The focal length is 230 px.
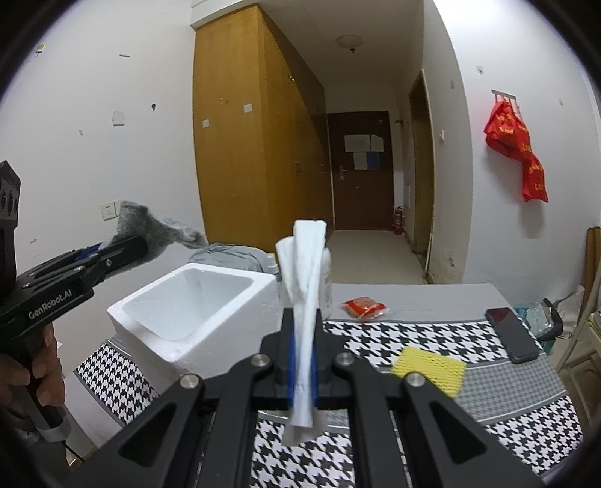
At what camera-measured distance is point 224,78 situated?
3.999 ft

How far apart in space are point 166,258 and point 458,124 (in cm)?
205.7

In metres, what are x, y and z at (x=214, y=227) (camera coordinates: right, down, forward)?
(-0.664, -0.215, 1.673)

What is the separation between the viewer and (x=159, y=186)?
3.970 ft

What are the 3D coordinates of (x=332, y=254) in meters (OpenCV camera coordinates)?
(0.408, -0.013, 2.923)

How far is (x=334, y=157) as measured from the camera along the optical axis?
3559 mm

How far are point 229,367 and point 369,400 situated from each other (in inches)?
7.71

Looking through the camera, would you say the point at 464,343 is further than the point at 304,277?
Yes

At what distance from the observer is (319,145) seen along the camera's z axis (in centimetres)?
287.5

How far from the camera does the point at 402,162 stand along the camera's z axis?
324.4cm

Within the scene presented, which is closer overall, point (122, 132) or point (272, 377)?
point (272, 377)

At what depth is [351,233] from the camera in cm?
375.6

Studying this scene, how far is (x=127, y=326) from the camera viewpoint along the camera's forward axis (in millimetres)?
189

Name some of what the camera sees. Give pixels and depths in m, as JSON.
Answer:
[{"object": "yellow sponge", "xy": [428, 369], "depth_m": 0.271}, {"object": "foam box", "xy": [184, 322], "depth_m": 0.335}, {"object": "folded white tissue", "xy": [306, 262], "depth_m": 0.115}, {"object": "grey cloth", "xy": [157, 229], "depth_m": 0.148}, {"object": "table", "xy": [412, 339], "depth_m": 0.360}, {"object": "red packet", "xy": [364, 306], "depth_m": 0.440}]

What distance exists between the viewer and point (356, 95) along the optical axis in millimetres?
3056

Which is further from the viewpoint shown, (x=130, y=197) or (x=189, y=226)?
(x=189, y=226)

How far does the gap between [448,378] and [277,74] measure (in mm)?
2069

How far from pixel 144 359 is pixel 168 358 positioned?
8.6 cm
